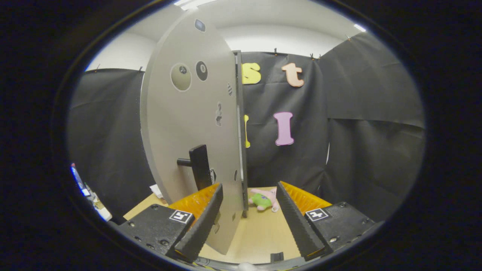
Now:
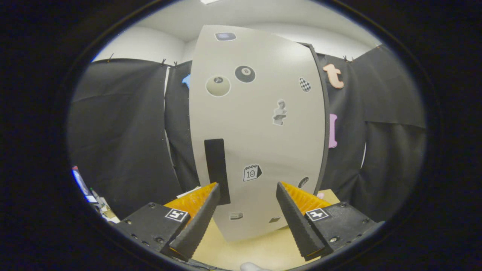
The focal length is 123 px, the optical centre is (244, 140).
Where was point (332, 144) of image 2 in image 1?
[287, 141]
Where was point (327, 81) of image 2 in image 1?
[284, 80]
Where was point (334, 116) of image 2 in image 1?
[289, 114]
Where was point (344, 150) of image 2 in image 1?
[304, 147]
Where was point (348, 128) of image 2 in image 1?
[306, 125]
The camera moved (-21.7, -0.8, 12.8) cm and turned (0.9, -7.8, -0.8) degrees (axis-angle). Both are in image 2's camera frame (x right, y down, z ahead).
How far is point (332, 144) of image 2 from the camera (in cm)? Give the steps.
Same point in image 1: (287, 141)
Lens distortion: too large to triangulate
Depth by eye ≈ 84.1 cm
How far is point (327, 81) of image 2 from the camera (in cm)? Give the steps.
Same point in image 1: (284, 80)
Lens distortion: too large to triangulate
Depth by eye ≈ 76.0 cm
